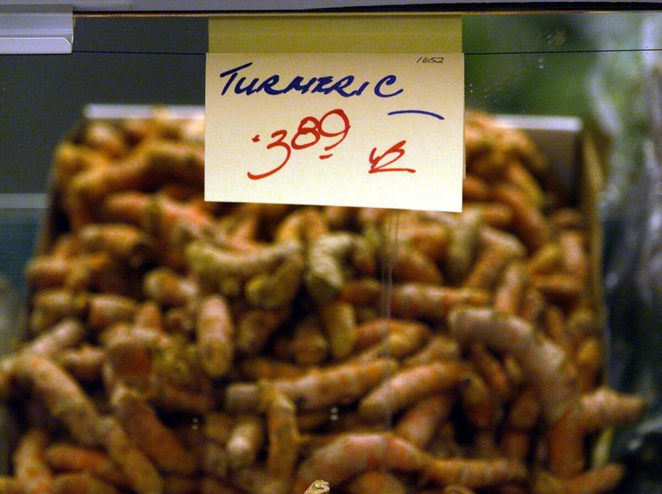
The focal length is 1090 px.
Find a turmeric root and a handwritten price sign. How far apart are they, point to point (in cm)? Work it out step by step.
Turmeric root: at (316, 387), depth ≈ 60.0 cm
Handwritten price sign: at (335, 129), depth ≈ 47.6 cm
Offset in the image plane ≈ 12.9 cm
Depth offset = 60.0 - 47.6 = 12.4 cm
Total distance = √(offset in the image plane² + depth offset²) = √(12.9² + 12.4²) = 17.9 cm
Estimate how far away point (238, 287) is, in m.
0.641
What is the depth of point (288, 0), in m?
0.454
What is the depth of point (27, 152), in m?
0.518
